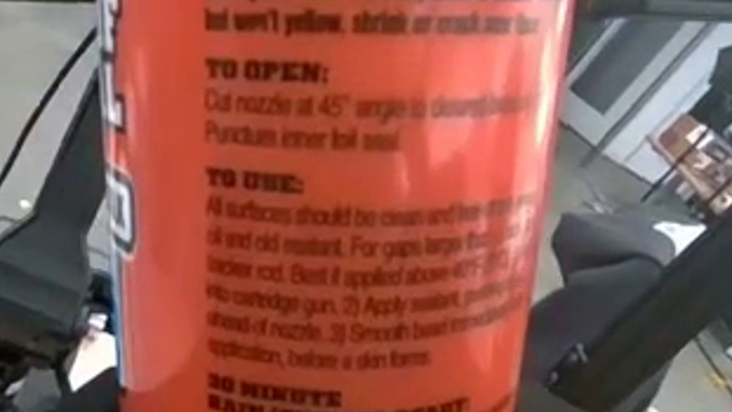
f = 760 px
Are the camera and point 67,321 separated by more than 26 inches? No
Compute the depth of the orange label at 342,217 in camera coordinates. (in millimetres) Estimated at 68 millimetres.
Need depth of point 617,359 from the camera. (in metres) Close to 0.514 metres.
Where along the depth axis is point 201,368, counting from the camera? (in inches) Around 2.8 inches.
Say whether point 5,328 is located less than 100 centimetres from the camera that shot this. Yes
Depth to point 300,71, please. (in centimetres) About 6.5 centimetres from the camera.
